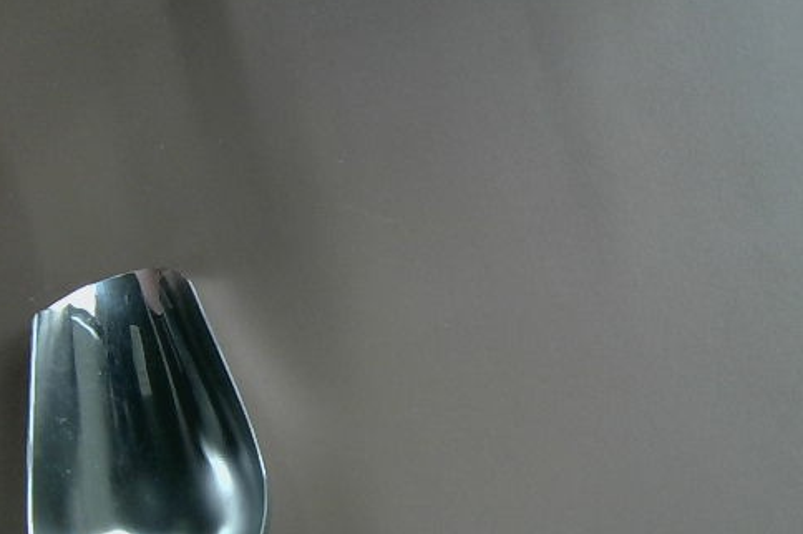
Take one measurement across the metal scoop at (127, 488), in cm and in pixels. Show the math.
Physical size ≈ 9.6 cm
Edge pixels: (29, 488), (266, 488)
Size in the image = 266 - 29 = 237 px
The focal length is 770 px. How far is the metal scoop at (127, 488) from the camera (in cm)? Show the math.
Distance = focal length * physical size / size in the image = 770 * 9.6 / 237 = 31.2 cm
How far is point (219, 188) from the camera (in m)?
0.337
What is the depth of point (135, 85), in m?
0.337
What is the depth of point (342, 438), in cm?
33.7
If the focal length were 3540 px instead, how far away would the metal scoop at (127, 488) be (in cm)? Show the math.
Distance = focal length * physical size / size in the image = 3540 * 9.6 / 237 = 143.4 cm
